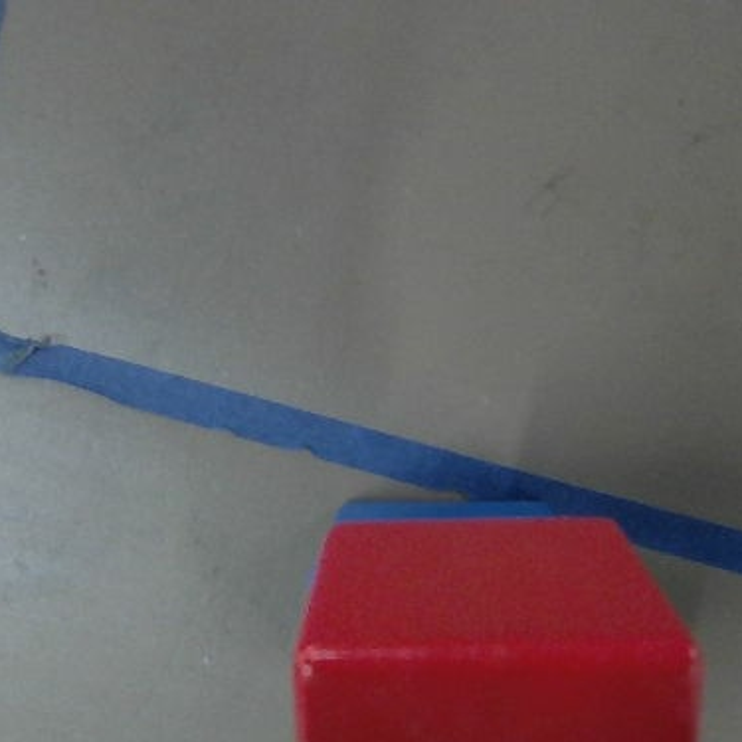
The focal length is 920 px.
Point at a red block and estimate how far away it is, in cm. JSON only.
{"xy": [499, 671], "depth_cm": 12.0}
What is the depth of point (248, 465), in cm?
21.1
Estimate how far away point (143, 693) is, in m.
0.223
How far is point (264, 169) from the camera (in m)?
0.197
